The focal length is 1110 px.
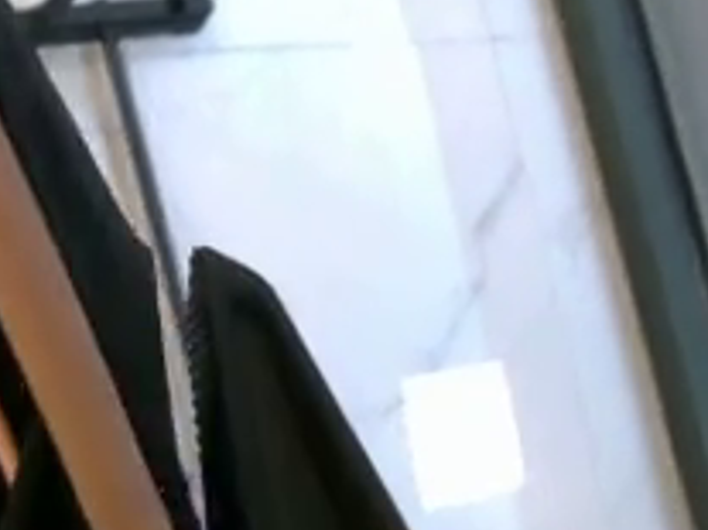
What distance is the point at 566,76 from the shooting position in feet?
5.444

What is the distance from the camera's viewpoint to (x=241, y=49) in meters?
1.384

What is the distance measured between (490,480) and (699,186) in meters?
0.465

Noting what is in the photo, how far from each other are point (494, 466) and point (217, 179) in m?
0.509

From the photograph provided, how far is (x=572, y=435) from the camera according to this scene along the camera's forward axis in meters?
1.551

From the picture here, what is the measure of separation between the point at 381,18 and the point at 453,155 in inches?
8.00

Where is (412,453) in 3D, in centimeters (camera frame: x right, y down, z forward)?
(6.6, 23.1, 140.1)

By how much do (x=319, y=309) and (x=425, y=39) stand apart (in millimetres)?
421

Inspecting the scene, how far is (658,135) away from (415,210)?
350 mm

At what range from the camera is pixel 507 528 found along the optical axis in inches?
57.41

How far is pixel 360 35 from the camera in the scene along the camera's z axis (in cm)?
149.3

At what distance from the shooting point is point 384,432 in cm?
138.4

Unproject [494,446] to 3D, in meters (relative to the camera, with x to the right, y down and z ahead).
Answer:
(0.169, 0.231, 1.474)

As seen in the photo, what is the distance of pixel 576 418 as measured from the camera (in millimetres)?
1558

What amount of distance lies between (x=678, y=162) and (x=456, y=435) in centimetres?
46.9

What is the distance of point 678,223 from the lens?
62.78 inches

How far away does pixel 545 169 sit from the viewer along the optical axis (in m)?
1.625

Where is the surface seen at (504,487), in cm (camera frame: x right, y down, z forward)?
(18.1, 28.2, 146.9)
